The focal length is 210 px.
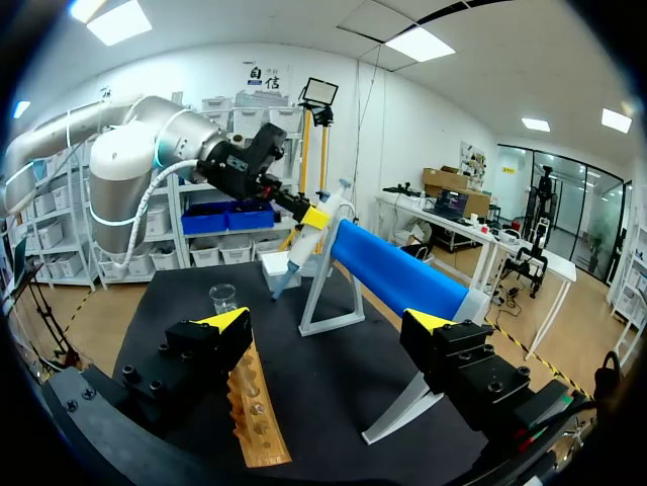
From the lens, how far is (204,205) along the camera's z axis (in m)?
1.999

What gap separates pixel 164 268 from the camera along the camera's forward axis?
1604 millimetres

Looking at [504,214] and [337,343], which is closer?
[337,343]

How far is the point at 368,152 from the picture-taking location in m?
2.610

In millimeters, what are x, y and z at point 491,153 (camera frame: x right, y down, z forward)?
(4034, -2042, 3793)

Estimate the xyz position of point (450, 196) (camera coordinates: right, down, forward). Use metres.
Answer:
(1.242, -0.401, 1.882)

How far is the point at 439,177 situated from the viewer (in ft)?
9.250

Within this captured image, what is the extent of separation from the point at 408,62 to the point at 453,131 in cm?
173.9

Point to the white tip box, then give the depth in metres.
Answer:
(274,265), 0.625 metres

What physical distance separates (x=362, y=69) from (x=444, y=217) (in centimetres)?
217.1

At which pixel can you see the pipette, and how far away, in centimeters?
(296, 253), 32.4 centimeters

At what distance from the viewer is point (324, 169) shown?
2009 mm

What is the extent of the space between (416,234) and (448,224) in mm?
1168

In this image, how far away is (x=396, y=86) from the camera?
2.425 metres

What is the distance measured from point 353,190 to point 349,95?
4.140 feet

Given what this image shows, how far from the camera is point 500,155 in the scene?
3862 mm

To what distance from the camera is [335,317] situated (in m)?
0.515

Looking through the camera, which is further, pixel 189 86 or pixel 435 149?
pixel 435 149

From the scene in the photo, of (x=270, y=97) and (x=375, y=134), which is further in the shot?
(x=375, y=134)
